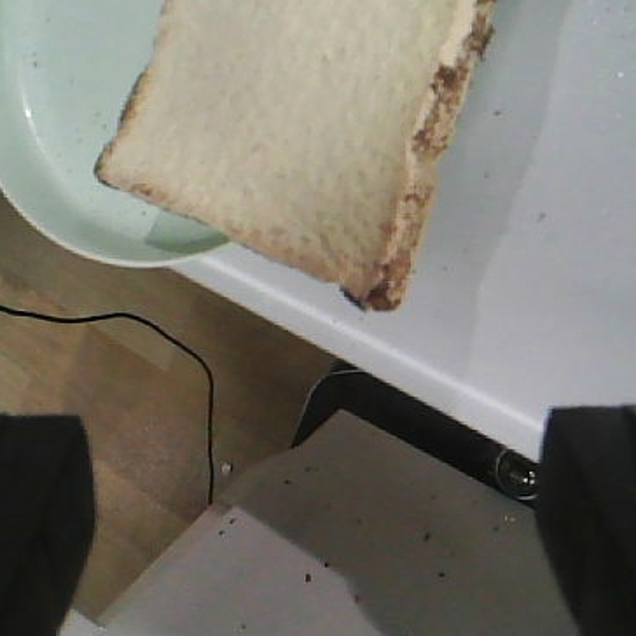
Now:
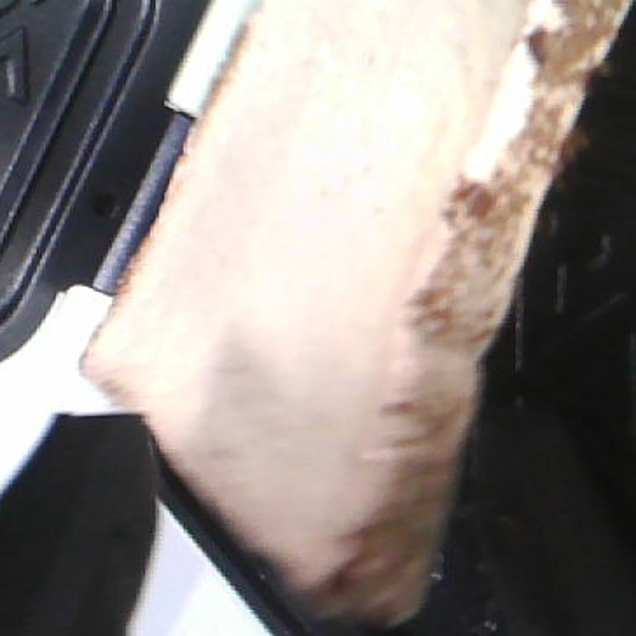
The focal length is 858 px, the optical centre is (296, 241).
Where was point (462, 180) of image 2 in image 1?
moved
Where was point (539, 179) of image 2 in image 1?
moved
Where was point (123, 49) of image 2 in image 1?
out of view
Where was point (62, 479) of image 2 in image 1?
on the gripper
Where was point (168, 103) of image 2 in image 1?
out of view
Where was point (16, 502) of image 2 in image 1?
on the gripper
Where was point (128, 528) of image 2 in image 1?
on the gripper
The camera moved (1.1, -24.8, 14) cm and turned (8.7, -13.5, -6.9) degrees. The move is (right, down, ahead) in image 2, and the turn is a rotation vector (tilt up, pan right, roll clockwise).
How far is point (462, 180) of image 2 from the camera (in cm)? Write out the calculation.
Match in image 1: it moved, so can't triangulate
Depth by eye ≈ 11.4 cm
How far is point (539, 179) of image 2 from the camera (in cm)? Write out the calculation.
Match in image 1: it moved, so can't triangulate
Depth by eye ≈ 11.3 cm
